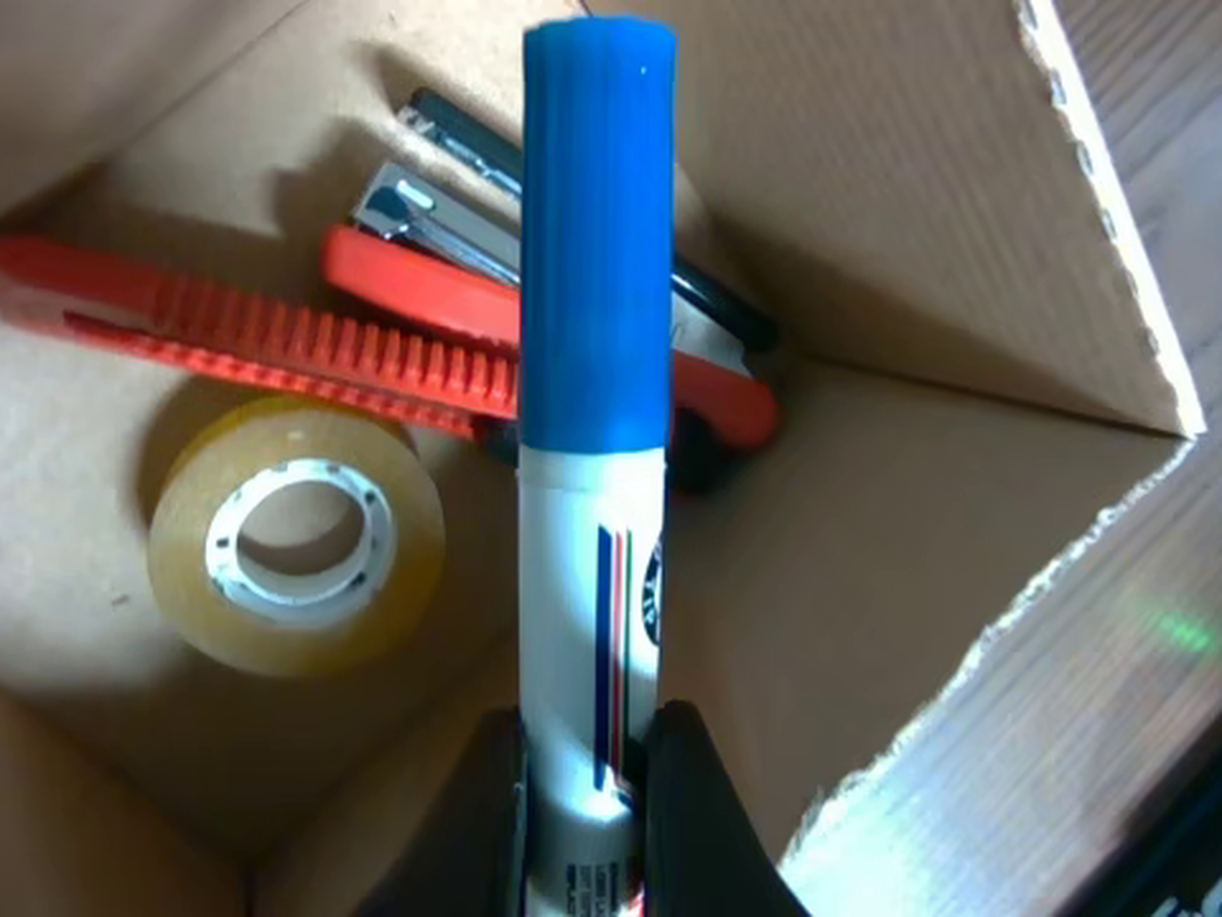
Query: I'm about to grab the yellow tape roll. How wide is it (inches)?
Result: About 2.2 in across.
